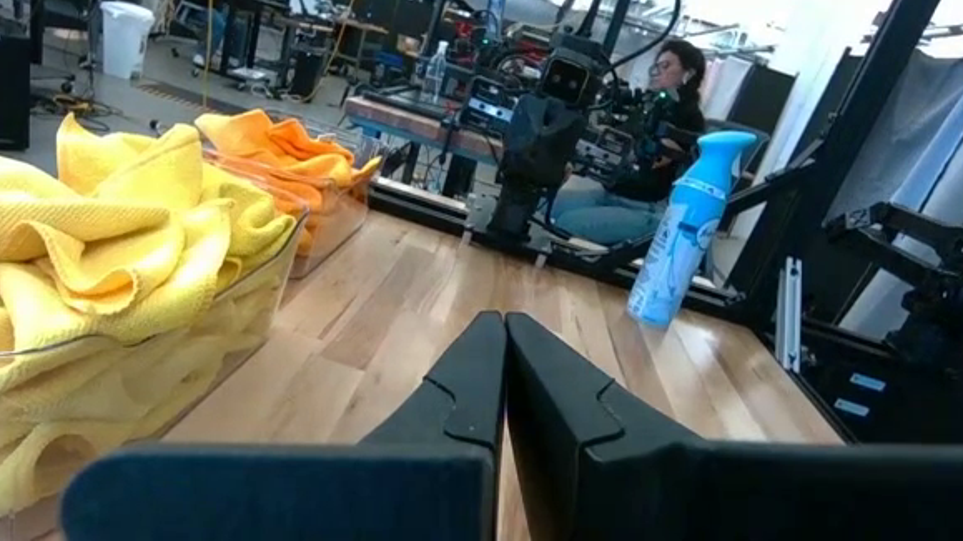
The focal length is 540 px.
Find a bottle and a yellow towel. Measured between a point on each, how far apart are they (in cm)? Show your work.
Bottle: at (686, 230), depth ≈ 61.8 cm
Yellow towel: at (92, 257), depth ≈ 25.6 cm
Offset in the image plane ≈ 43.7 cm
Depth offset = 61.8 − 25.6 = 36.2 cm
Total distance = √(offset in the image plane² + depth offset²) = √(43.7² + 36.2²) = 56.7 cm
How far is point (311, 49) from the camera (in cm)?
434.9
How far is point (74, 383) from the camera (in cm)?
23.3
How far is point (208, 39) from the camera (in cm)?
441.9
